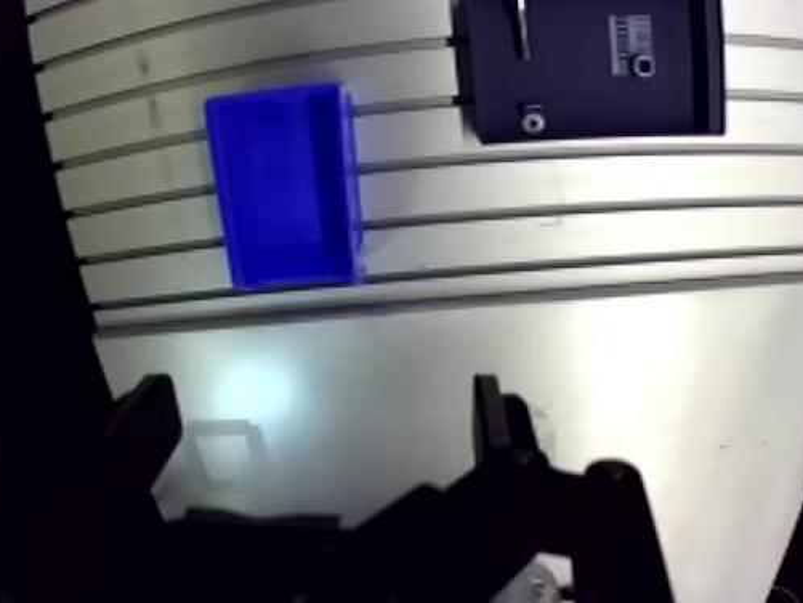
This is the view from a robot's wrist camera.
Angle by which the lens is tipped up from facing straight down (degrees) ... 22°
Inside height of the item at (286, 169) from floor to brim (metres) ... 0.072 meters
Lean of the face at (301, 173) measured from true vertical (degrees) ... 88°
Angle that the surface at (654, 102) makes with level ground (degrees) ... 2°
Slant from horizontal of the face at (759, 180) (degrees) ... 0°
